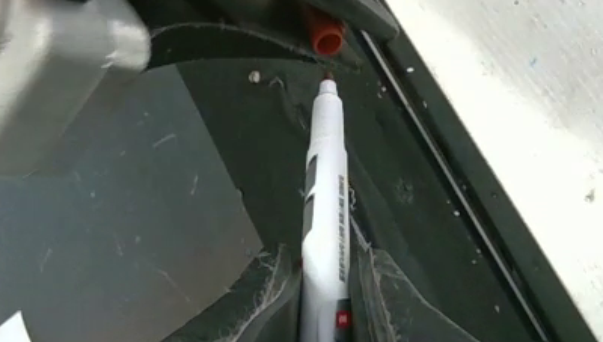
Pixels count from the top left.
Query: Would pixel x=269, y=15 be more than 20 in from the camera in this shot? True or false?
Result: False.
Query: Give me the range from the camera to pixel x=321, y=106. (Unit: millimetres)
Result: 173 mm.
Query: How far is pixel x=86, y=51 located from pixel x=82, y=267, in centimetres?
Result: 48.2 cm.
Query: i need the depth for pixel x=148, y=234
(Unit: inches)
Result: 20.3 in.
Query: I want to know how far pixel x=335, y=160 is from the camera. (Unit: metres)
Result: 0.154 m.
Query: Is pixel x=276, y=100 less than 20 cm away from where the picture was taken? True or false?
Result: False.
